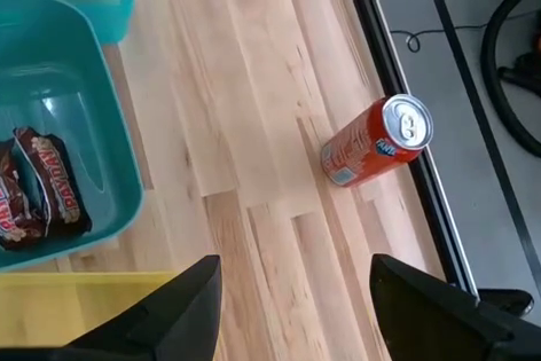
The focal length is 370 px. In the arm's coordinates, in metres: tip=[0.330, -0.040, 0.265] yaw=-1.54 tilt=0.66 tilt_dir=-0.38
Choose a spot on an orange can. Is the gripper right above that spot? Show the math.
Orange can: pixel (385, 138)
Going straight down, the gripper lands at: (192, 289)
Error right in the picture ≈ 0.150 m
Error up in the picture ≈ 0.131 m
Picture right, in the arm's axes = (cos(yaw), sin(yaw)) = (cos(-1.54), sin(-1.54)) = (0.031, -1.000)
Picture up, in the arm's axes = (-sin(yaw), cos(yaw)) = (1.000, 0.031)
Move = error right × picture right + error up × picture up = 0.150 × (0.031, -1.000) + 0.131 × (1.000, 0.031) = (0.136, -0.146) m
New position = tip + move = (0.330, -0.040) + (0.136, -0.146) = (0.466, -0.186) m
Length of the move = √(0.136² + (-0.146)²) = 0.200 m
Lined up (within 0.02 m)? 0.200 ≥ 0.02, so no
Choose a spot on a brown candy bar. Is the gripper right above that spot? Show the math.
Brown candy bar: pixel (15, 227)
Going straight down, the gripper lands at: (192, 289)
Error right in the picture ≈ -0.151 m
Error up in the picture ≈ 0.047 m
Picture right, in the arm's axes = (cos(yaw), sin(yaw)) = (cos(-1.54), sin(-1.54)) = (0.031, -1.000)
Picture up, in the arm's axes = (-sin(yaw), cos(yaw)) = (1.000, 0.031)
Move = error right × picture right + error up × picture up = -0.151 × (0.031, -1.000) + 0.047 × (1.000, 0.031) = (0.042, 0.152) m
New position = tip + move = (0.330, -0.040) + (0.042, 0.152) = (0.372, 0.112) m
Length of the move = √(0.042² + 0.152²) = 0.158 m
Lined up (within 0.02 m)? 0.158 ≥ 0.02, so no
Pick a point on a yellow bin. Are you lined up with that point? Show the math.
Yellow bin: pixel (8, 310)
Going straight down, the gripper lands at: (192, 289)
Error right in the picture ≈ -0.155 m
Error up in the picture ≈ -0.019 m
Picture right, in the arm's axes = (cos(yaw), sin(yaw)) = (cos(-1.54), sin(-1.54)) = (0.031, -1.000)
Picture up, in the arm's axes = (-sin(yaw), cos(yaw)) = (1.000, 0.031)
Move = error right × picture right + error up × picture up = -0.155 × (0.031, -1.000) + (-0.019) × (1.000, 0.031) = (-0.024, 0.154) m
New position = tip + move = (0.330, -0.040) + (-0.024, 0.154) = (0.306, 0.114) m
Length of the move = √((-0.024)² + 0.154²) = 0.156 m
Lined up (within 0.02 m)? 0.156 ≥ 0.02, so no
